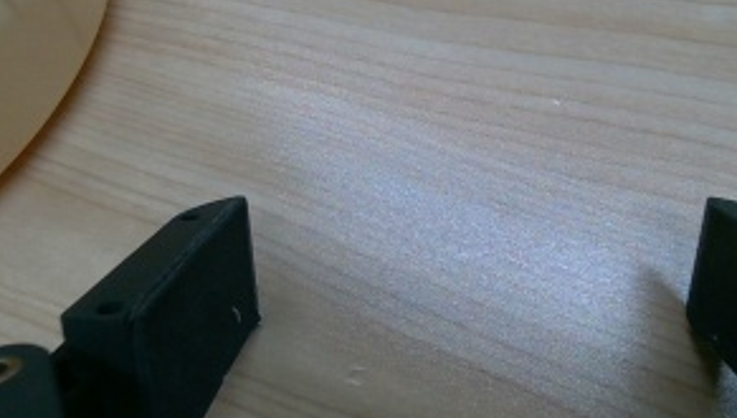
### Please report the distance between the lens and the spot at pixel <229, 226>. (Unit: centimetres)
8.0 cm

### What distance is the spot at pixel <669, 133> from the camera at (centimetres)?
11.4 cm

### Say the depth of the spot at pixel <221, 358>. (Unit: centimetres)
7.9 cm

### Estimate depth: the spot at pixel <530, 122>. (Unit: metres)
0.119 m

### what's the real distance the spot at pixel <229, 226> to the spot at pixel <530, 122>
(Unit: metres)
0.071 m

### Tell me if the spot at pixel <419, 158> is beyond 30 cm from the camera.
no

